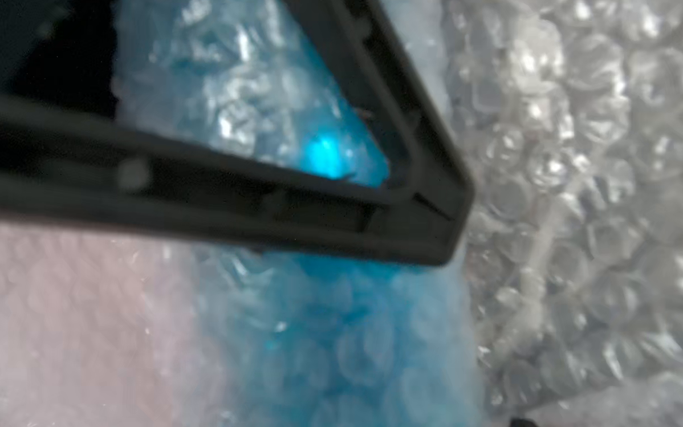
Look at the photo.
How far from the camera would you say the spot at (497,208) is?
Roughly 9.9 cm from the viewpoint.
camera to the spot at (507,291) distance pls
Approximately 10.1 cm.
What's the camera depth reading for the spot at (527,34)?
Roughly 9.0 cm.
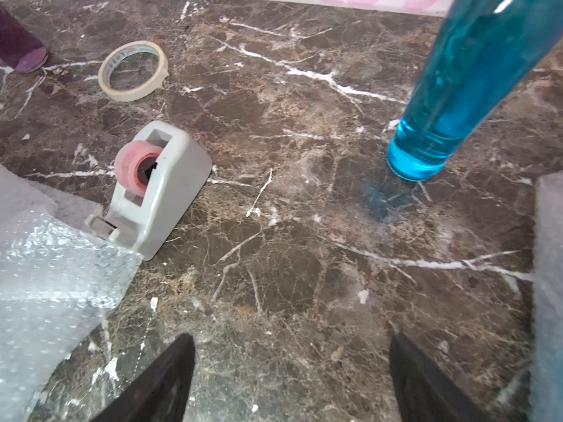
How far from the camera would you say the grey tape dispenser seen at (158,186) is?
Roughly 21.6 cm from the viewpoint.
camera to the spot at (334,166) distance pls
Approximately 24.5 cm.
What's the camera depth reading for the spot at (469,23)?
Roughly 11.5 cm.
